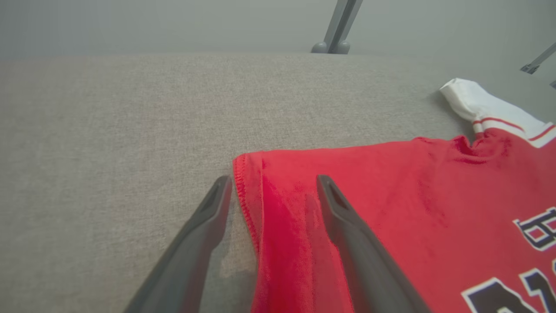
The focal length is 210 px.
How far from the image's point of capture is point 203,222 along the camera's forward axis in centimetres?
7.9

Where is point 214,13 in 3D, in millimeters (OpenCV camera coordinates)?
(-132, -310, 423)

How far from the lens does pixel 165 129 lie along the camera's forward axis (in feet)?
0.52

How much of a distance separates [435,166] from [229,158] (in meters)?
0.16

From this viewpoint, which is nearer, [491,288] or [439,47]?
[491,288]

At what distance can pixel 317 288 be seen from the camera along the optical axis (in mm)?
108

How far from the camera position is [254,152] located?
0.481 ft

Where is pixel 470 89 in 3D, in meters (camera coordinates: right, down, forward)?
(0.207, -0.082, 0.221)

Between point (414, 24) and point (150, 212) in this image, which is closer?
point (150, 212)

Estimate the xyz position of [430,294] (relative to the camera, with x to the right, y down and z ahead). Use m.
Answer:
(0.085, 0.073, 0.115)

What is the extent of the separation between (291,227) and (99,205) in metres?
0.11

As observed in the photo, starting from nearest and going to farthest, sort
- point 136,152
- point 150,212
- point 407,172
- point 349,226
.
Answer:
point 349,226 < point 150,212 < point 136,152 < point 407,172

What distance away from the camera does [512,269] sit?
0.13m

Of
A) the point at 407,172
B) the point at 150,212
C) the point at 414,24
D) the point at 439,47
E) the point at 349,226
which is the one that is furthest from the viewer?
the point at 439,47

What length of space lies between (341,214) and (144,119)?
6.27 inches

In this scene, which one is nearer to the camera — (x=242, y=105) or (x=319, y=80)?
(x=242, y=105)

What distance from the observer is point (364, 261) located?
6.5cm

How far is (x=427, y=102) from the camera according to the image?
244 millimetres

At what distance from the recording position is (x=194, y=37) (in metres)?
0.45

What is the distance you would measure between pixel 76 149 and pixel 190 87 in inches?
3.91

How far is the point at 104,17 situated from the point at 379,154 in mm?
518

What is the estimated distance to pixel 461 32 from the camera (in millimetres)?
643

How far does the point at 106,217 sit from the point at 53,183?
0.04 meters
